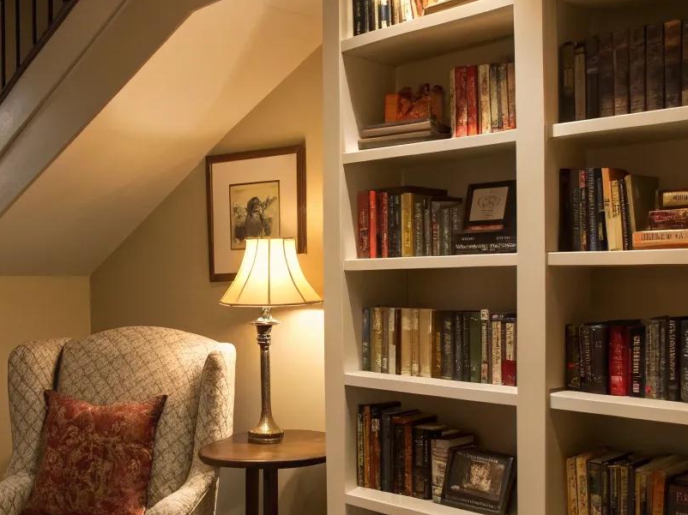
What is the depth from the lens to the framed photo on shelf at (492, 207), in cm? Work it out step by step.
Edge pixels: (489, 182), (489, 232)
True span across the line of sight ≈ 13.9 cm
Apparent span = 232 - 182 = 50 px
Focal length ≈ 880 px
Depth = focal length · true span / apparent span = 880 · 13.9 / 50 = 244.6 cm
